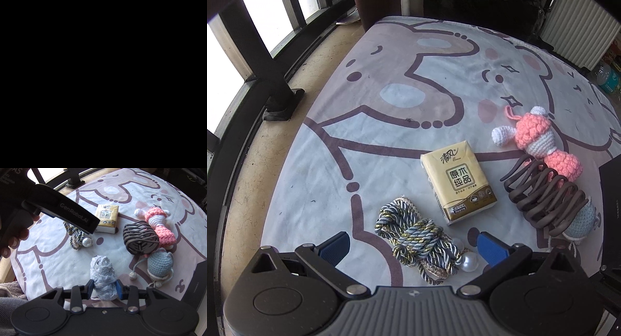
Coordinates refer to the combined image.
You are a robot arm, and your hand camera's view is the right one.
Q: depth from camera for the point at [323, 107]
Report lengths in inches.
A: That's 9.8 inches.
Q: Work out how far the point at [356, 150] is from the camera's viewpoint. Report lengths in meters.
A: The camera is 0.226 meters from the point at [356, 150].
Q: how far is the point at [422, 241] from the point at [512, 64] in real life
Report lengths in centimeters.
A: It's about 35.6 centimeters.
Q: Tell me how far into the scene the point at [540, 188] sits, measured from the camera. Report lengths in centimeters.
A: About 16.3 centimeters.
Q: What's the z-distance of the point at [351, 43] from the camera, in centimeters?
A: 30.2 centimeters from the camera.
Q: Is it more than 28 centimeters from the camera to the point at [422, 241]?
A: No
